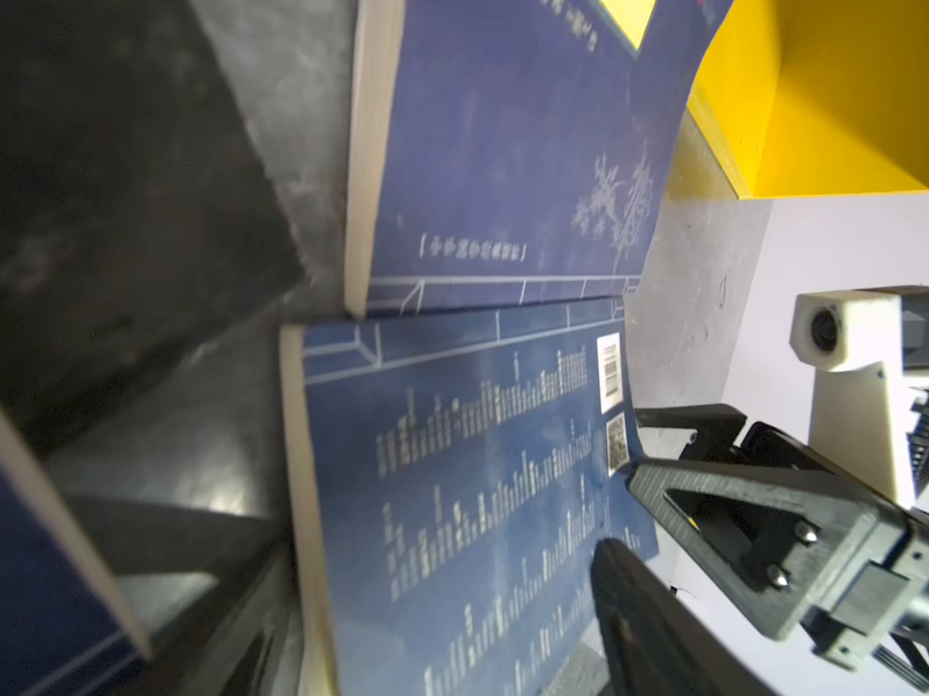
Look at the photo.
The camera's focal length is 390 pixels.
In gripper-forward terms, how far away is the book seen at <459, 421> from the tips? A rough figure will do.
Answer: 3 cm
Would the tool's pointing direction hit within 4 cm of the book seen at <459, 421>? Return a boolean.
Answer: True
